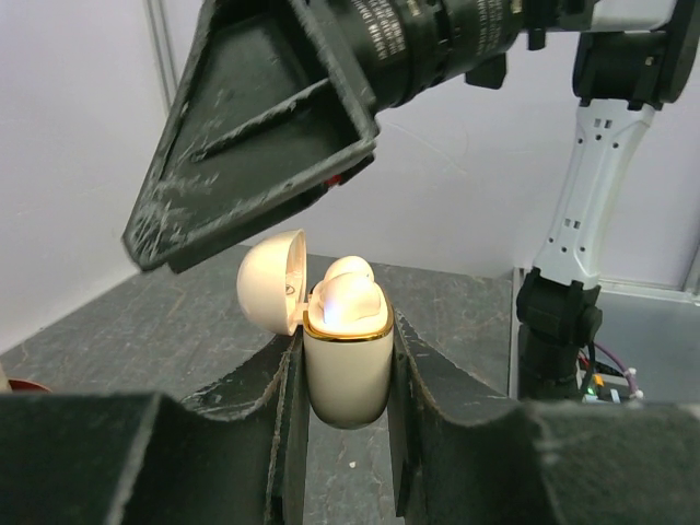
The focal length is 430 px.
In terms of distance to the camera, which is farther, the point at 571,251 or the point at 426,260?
the point at 426,260

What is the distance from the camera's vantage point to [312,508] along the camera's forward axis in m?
0.40

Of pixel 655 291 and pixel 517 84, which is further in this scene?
pixel 655 291

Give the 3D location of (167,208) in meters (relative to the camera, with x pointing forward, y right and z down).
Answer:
(0.128, -0.056, -0.017)

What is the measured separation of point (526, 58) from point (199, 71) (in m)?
0.68

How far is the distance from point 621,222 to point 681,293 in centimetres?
16.1

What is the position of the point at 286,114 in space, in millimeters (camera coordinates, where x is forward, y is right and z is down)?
(131, -22, -46)

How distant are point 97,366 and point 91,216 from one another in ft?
1.03

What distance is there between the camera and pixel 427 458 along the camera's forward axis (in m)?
0.06

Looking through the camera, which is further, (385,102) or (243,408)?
(385,102)

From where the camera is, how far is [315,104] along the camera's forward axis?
0.13 meters

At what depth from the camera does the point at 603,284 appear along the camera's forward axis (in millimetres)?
763

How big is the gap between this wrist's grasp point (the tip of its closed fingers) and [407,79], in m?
0.11

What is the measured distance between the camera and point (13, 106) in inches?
24.73

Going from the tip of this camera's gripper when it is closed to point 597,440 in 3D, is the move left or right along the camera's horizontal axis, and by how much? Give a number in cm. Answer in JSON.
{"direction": "right", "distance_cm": 2.0}

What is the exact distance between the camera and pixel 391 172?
2.690ft

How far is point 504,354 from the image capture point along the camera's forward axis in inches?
23.92

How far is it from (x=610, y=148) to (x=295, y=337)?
0.43 m

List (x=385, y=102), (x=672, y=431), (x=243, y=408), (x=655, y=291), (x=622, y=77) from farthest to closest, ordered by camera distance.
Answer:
(x=655, y=291), (x=622, y=77), (x=385, y=102), (x=243, y=408), (x=672, y=431)

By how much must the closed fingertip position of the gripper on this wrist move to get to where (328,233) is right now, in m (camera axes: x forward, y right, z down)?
(0.767, -0.057, -0.085)

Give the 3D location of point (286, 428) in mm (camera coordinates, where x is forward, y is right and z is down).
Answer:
(79, -13, 30)

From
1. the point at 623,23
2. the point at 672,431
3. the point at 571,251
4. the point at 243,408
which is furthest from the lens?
the point at 571,251

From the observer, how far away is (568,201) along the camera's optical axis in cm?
45.8

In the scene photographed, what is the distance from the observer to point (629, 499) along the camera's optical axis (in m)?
0.03

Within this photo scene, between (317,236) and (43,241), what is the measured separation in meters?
0.49

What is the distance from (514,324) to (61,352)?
0.68m

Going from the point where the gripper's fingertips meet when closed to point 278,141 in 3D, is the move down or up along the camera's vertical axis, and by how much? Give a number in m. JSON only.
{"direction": "up", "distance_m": 0.057}
